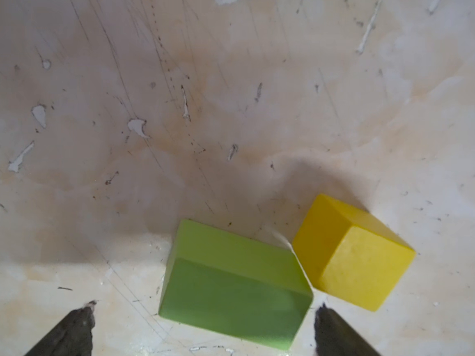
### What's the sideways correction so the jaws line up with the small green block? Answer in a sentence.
The side offset from the fingertips to the small green block works out to 1.1 centimeters to the right.

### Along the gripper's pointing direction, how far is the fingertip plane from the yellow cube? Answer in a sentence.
To be level with the yellow cube, the gripper must still advance 0.6 centimeters.

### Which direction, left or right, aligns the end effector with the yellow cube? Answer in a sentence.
From the hand's current position, the yellow cube is to the right.

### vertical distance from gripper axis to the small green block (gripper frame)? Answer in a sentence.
In the gripper frame, the vertical correction needed to align with the small green block is 1.4 centimeters up.

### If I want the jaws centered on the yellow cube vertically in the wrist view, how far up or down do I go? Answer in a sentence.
Measured in the wrist cam image, the yellow cube's vertical distance from the end effector's aim line is 2.5 centimeters up.

